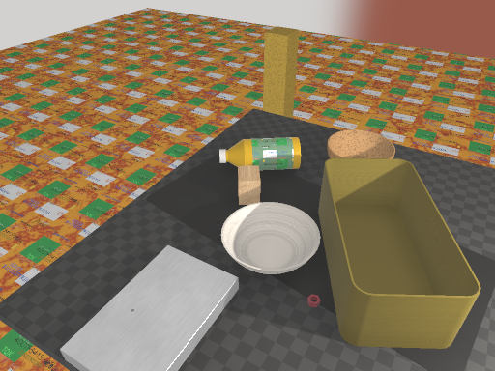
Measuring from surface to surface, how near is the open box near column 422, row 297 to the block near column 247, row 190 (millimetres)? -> 112
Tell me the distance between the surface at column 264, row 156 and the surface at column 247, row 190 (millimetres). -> 106
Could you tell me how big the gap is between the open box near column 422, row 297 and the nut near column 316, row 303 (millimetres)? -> 22
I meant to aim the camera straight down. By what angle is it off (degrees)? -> 53
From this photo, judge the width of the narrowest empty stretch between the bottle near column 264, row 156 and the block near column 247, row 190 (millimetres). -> 42
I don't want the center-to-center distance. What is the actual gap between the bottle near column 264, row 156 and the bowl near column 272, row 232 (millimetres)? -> 143
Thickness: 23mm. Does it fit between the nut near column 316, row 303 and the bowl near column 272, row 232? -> yes
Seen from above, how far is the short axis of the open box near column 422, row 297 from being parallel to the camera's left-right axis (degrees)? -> 2
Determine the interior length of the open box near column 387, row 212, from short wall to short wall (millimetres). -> 292
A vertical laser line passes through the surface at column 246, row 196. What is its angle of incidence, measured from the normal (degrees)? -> 90
